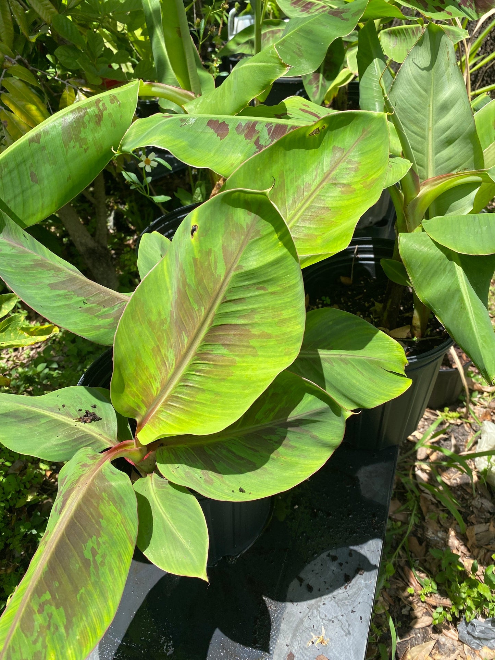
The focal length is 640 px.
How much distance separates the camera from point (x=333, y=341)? Approximately 75.0 centimetres
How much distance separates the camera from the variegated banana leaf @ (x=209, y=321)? Approximately 62.3 centimetres
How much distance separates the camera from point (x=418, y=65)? Approximately 78.2 centimetres
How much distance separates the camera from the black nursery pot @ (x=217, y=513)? Approximately 78.9 centimetres
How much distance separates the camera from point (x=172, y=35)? Approximately 92.6 centimetres
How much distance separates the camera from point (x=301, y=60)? Approximately 79.9 centimetres
